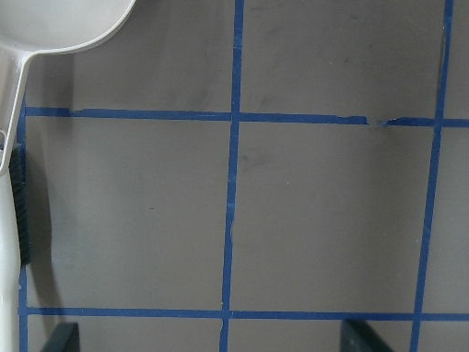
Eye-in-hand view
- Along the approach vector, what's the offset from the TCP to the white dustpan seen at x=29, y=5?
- 0.328 meters.
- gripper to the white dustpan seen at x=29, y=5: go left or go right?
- Left.
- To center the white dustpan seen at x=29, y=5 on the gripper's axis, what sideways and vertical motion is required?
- Left: 0.174 meters, up: 0.215 meters.
